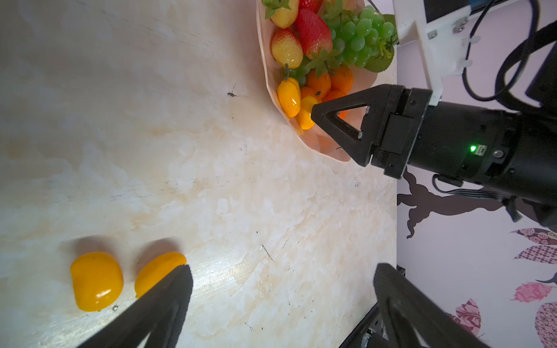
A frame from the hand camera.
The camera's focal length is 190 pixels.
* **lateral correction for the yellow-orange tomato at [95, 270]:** Left: 13 centimetres.
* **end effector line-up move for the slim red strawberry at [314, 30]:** Right: 4 centimetres; up: 12 centimetres.
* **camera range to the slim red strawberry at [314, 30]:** 23 centimetres.
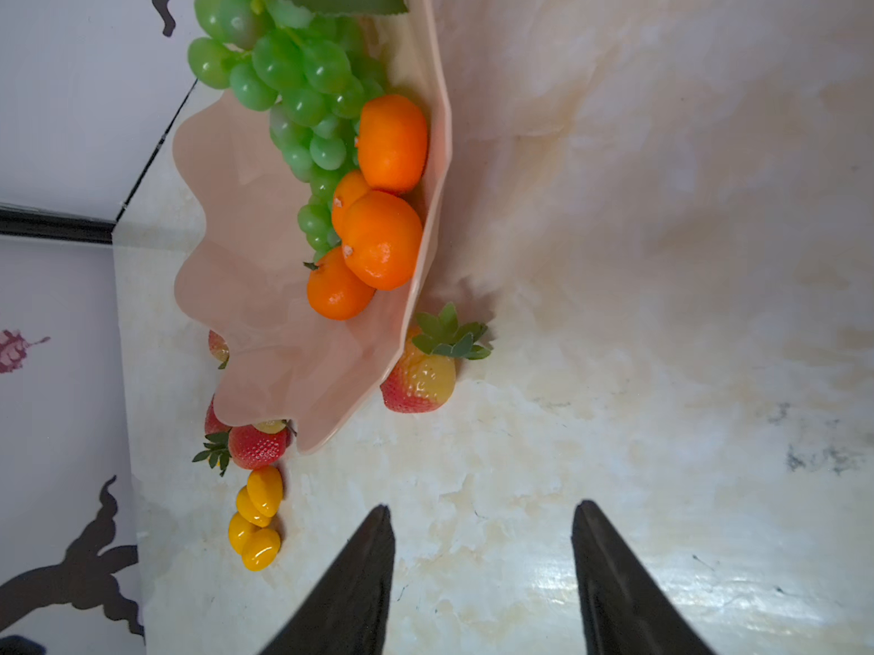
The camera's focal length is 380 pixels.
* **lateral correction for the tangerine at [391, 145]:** Left: 5 centimetres.
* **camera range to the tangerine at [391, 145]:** 18 centimetres.
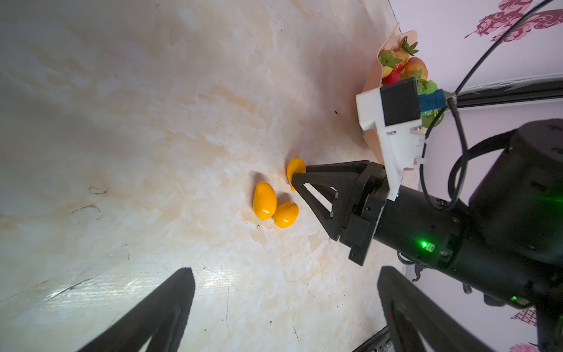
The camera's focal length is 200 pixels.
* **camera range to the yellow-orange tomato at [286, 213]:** 23 centimetres.
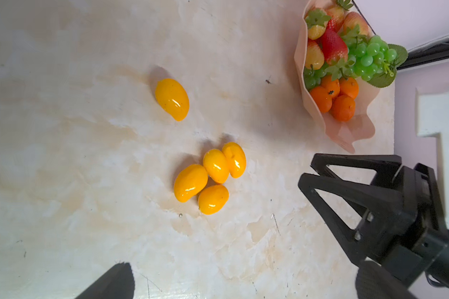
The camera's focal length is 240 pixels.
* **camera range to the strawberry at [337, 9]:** 37 centimetres.
